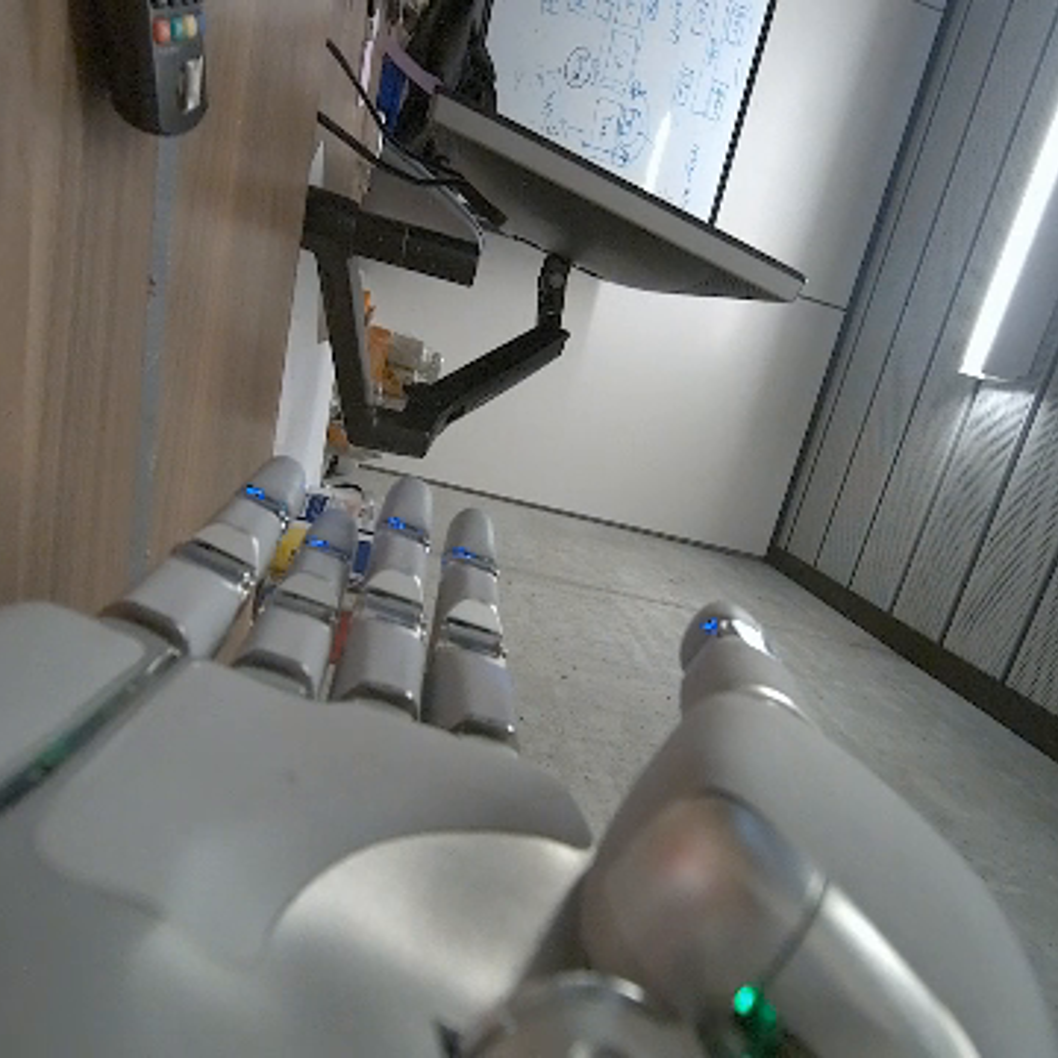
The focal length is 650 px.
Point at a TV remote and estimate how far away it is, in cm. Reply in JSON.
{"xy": [151, 60], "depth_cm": 19.1}
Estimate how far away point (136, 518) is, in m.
0.297
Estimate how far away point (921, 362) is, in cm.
191.7
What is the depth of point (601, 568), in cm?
187.2
